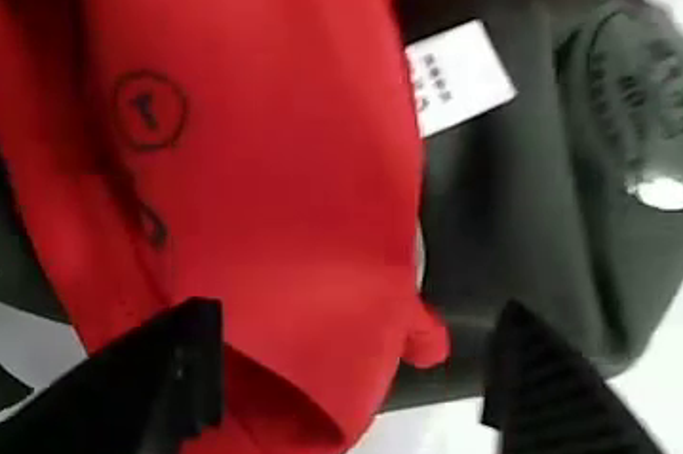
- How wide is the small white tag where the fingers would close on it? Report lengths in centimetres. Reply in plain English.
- About 1.5 cm.
